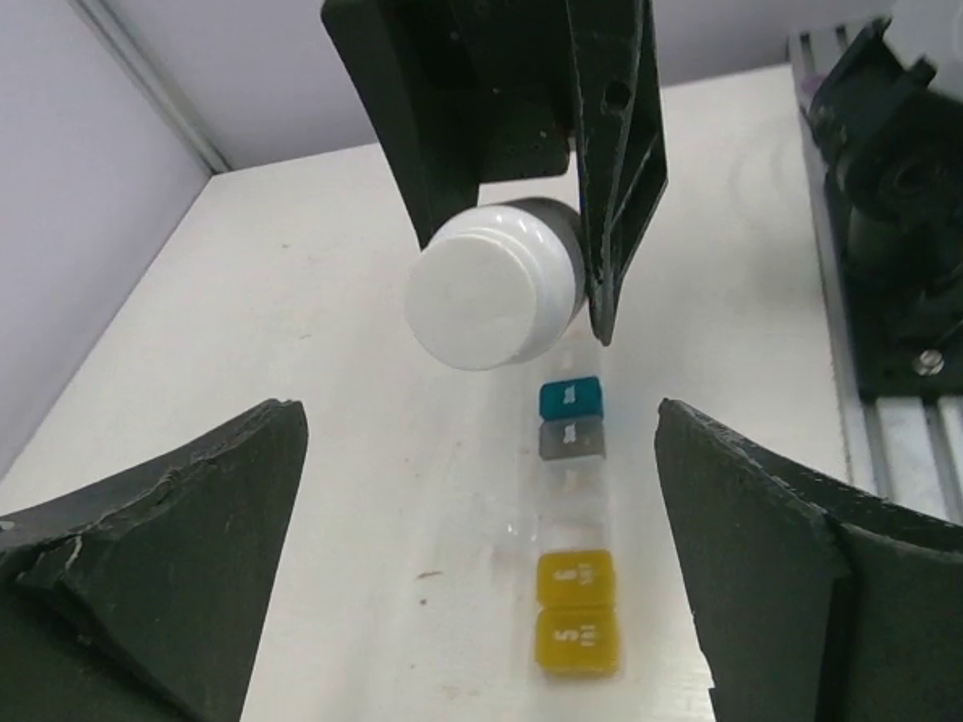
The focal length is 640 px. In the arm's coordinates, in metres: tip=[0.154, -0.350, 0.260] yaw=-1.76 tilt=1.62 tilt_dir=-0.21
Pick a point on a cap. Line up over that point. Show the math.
Cap: at (496, 288)
Going straight down, the gripper lands at: (640, 682)
Gap right in the image ≈ 0.006 m, after correcting for the viewing angle (in raw pixels, the point is left of the landing spot)
Gap up in the image ≈ 0.038 m
Image right, in the arm's axes = (cos(yaw), sin(yaw)) = (cos(-1.76), sin(-1.76)) = (-0.188, -0.982)
Image up, in the arm's axes = (-sin(yaw), cos(yaw)) = (0.982, -0.188)
Move = gap right * image right + gap up * image up = 0.006 * (-0.188, -0.982) + 0.038 * (0.982, -0.188) = (0.036, -0.013) m
Goal = tip + move = (0.154, -0.350) + (0.036, -0.013) = (0.190, -0.363) m
Distance to move = sqrt(0.036^2 + (-0.013)^2) = 0.038 m
Lined up before the move (within 0.02 m)? 0.038 >= 0.02, so no
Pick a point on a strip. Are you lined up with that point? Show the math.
Strip: at (573, 538)
Going straight down, the gripper lands at: (640, 682)
Gap right in the image ≈ -0.026 m
Gap up in the image ≈ 0.078 m
Image right, in the arm's axes = (cos(yaw), sin(yaw)) = (cos(-1.76), sin(-1.76)) = (-0.188, -0.982)
Image up, in the arm's axes = (-sin(yaw), cos(yaw)) = (0.982, -0.188)
Move = gap right * image right + gap up * image up = -0.026 * (-0.188, -0.982) + 0.078 * (0.982, -0.188) = (0.081, 0.011) m
Goal = tip + move = (0.154, -0.350) + (0.081, 0.011) = (0.235, -0.339) m
Distance to move = sqrt(0.081^2 + 0.011^2) = 0.082 m
Lined up (within 0.02 m)? 0.082 >= 0.02, so no
